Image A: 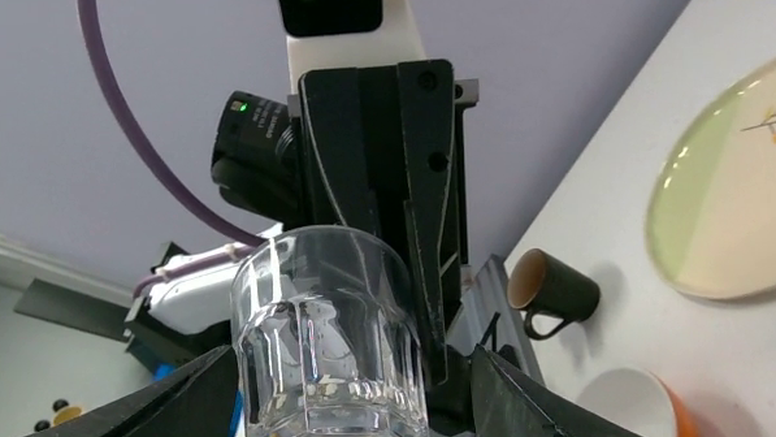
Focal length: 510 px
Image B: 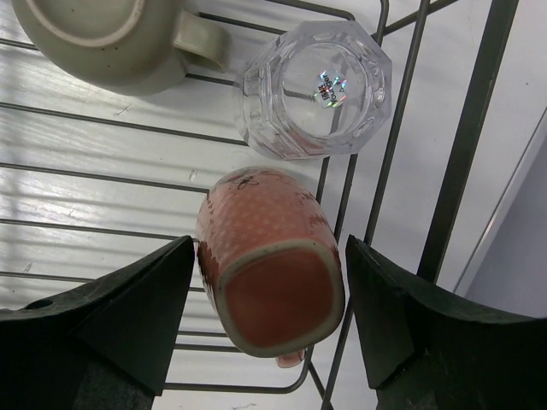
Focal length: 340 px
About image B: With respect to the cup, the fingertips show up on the right side of the frame.
